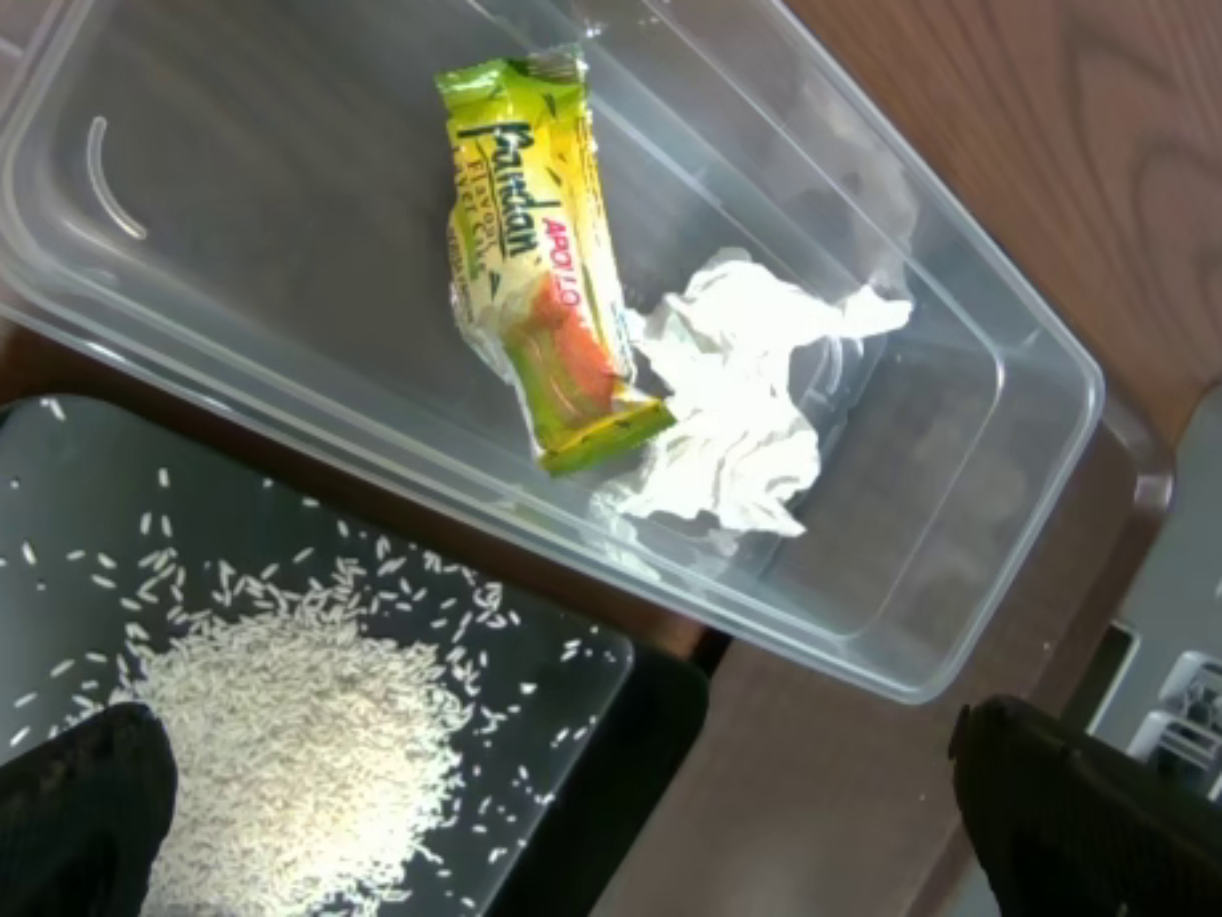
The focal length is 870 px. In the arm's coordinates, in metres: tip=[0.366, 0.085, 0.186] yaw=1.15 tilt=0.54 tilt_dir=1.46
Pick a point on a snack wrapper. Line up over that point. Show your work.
Snack wrapper: at (535, 291)
Where the gripper would land: (238, 389)
Gap right in the image ≈ 0.087 m
Gap up in the image ≈ 0.025 m
Image right, in the arm's axes = (cos(yaw), sin(yaw)) = (cos(1.15), sin(1.15)) = (0.408, 0.913)
Image up, in the arm's axes = (-sin(yaw), cos(yaw)) = (-0.913, 0.408)
Move = gap right × image right + gap up × image up = 0.087 × (0.408, 0.913) + 0.025 × (-0.913, 0.408) = (0.013, 0.090) m
Goal = tip + move = (0.366, 0.085) + (0.013, 0.090) = (0.379, 0.175) m
Length of the move = √(0.013² + 0.090²) = 0.091 m
Lined up to begin with (within 0.02 m)? 0.091 ≥ 0.02, so no
